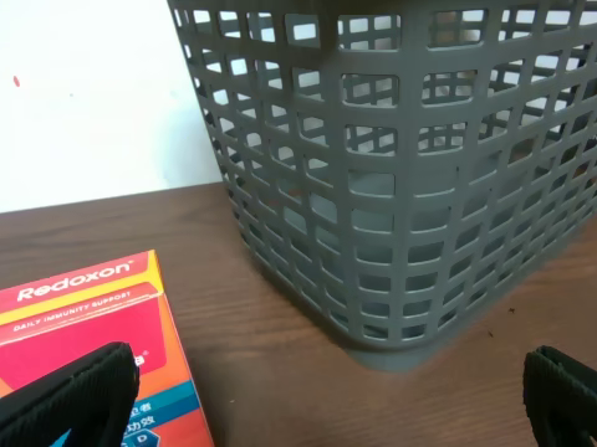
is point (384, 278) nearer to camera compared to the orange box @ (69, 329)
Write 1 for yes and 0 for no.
0
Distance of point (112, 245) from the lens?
0.492 m
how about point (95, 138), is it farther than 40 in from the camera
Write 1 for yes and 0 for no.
0
